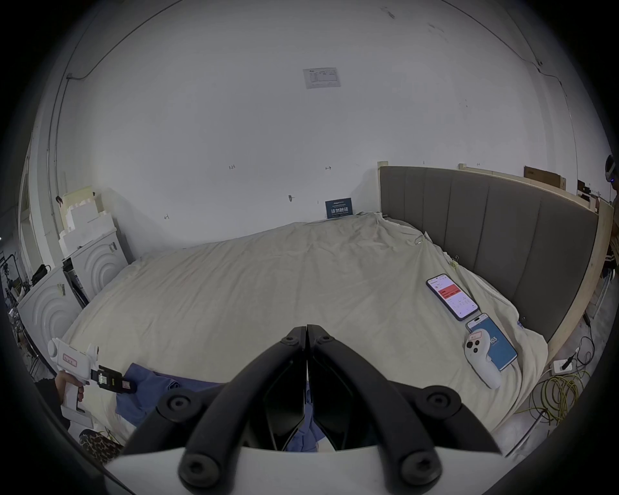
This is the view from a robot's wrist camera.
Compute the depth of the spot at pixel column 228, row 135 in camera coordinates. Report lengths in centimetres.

94.9

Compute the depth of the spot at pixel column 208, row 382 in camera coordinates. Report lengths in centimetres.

28.3

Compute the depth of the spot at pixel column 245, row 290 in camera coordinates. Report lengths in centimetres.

57.6

